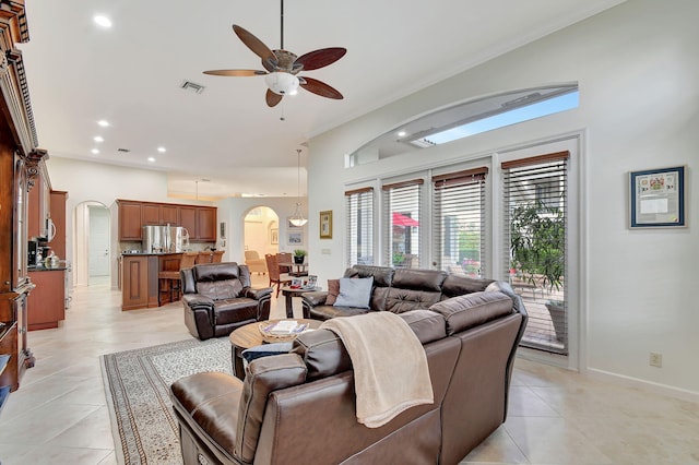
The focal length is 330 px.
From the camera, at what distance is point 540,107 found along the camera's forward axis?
3.44 metres

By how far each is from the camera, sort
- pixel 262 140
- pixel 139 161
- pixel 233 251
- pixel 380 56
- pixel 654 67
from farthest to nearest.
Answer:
pixel 233 251, pixel 139 161, pixel 262 140, pixel 380 56, pixel 654 67

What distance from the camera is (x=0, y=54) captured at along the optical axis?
161 cm

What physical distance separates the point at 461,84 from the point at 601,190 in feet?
6.39

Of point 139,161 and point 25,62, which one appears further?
point 139,161

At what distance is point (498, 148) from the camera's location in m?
3.66

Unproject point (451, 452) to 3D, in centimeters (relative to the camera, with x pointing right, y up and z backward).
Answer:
(53, -115, -174)

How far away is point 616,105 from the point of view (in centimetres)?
290

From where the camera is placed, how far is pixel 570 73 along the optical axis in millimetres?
3170

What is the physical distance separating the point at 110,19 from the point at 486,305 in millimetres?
3924

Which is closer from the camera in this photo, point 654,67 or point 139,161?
point 654,67

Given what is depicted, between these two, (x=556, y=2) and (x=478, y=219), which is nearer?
(x=556, y=2)

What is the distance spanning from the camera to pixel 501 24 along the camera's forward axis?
319 centimetres

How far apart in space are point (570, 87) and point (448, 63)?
1.32 meters

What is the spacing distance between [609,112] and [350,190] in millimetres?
3498

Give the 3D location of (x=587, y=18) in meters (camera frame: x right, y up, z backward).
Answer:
(2.17, 1.96, -3.05)

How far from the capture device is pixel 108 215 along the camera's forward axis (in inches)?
432

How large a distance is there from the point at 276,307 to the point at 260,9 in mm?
4853

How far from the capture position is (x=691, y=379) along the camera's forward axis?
8.36ft

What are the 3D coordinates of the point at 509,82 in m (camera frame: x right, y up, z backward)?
(1.72, 1.61, -3.58)

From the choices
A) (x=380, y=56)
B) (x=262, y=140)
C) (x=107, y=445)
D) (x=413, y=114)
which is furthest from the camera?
(x=262, y=140)

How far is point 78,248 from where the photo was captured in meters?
9.27

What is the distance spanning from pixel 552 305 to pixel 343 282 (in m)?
2.31
